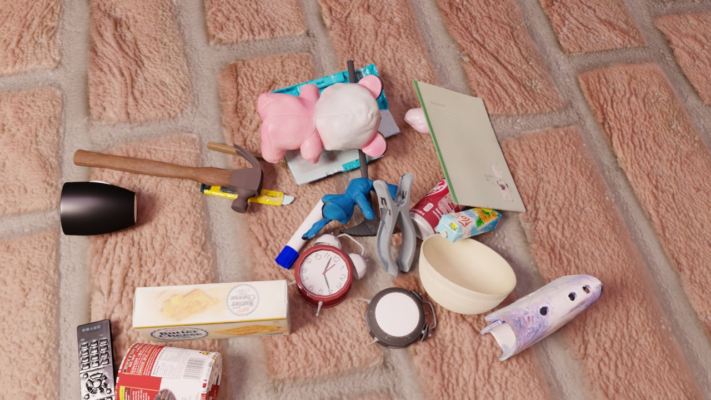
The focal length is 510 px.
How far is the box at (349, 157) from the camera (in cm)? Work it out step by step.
Edge pixels: (280, 162), (398, 127)
Actual size ≈ 22.4 cm
Size in pixels = √((398 − 280)² + (162 − 127)²) = 123 px
Distance from the camera = focal length × actual size ÷ size in pixels = 510 × 22.4 ÷ 123 = 92.9 cm
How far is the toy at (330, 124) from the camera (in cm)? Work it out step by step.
Edge pixels: (260, 128), (381, 118)
Actual size ≈ 20.1 cm
Size in pixels = √((381 − 260)² + (128 − 118)²) = 121 px
Distance from the camera = focal length × actual size ÷ size in pixels = 510 × 20.1 ÷ 121 = 84.7 cm
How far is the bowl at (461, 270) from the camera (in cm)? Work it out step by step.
Edge pixels: (419, 275), (515, 275)
Actual size ≈ 15.0 cm
Size in pixels = 515 − 419 = 96 px
Distance from the camera = focal length × actual size ÷ size in pixels = 510 × 15.0 ÷ 96 = 79.7 cm
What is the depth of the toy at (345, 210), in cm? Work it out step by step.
Edge pixels: (301, 238), (397, 186)
Actual size ≈ 17.3 cm
Size in pixels = √((397 − 301)² + (238 − 186)²) = 109 px
Distance from the camera = focal length × actual size ÷ size in pixels = 510 × 17.3 ÷ 109 = 80.9 cm
